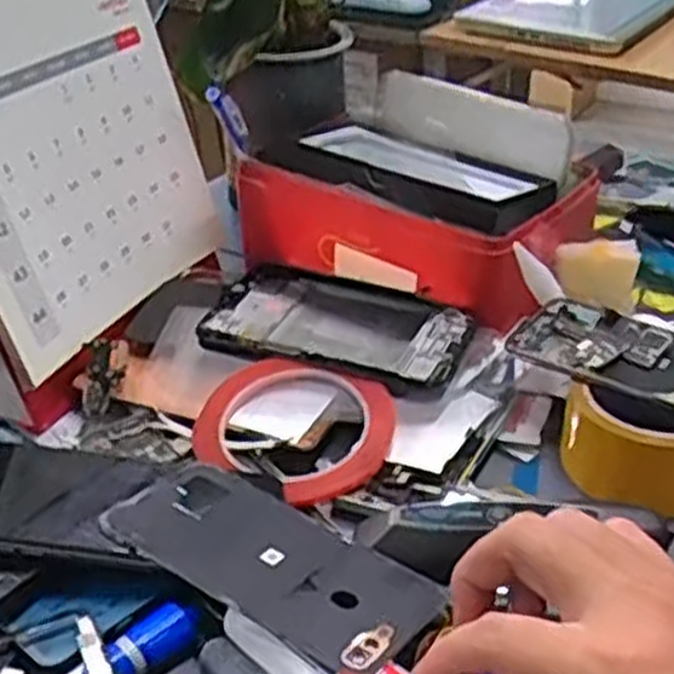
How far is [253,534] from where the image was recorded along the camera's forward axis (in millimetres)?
437

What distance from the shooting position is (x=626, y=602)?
1.019 ft

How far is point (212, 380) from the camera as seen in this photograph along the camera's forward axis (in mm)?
570

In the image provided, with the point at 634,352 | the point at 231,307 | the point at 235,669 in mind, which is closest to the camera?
the point at 235,669

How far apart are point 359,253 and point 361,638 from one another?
0.312 meters

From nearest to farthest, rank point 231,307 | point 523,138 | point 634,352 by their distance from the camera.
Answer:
1. point 634,352
2. point 231,307
3. point 523,138

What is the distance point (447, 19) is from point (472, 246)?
2.876ft

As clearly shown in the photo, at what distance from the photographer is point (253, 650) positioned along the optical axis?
0.394m

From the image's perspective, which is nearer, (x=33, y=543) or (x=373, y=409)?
(x=33, y=543)

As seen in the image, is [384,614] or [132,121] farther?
[132,121]

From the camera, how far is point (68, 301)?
0.565m

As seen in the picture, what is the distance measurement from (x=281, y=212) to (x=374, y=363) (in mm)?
174

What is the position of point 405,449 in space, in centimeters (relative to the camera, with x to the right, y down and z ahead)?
(3.7, 6.0, 50.5)

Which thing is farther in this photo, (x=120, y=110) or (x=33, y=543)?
(x=120, y=110)

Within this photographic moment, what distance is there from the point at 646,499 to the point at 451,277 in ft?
0.610

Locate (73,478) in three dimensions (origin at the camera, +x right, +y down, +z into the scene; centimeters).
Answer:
(-12.8, 7.0, 47.5)

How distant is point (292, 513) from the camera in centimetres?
44.9

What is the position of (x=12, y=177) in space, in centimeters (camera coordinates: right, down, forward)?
(-17.3, -8.5, 53.7)

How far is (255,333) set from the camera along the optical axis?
0.578 m

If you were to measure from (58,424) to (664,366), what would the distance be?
34.1 centimetres

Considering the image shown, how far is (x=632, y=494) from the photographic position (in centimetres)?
48.7

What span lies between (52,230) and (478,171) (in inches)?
11.81

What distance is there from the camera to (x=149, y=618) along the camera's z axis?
41.4 centimetres
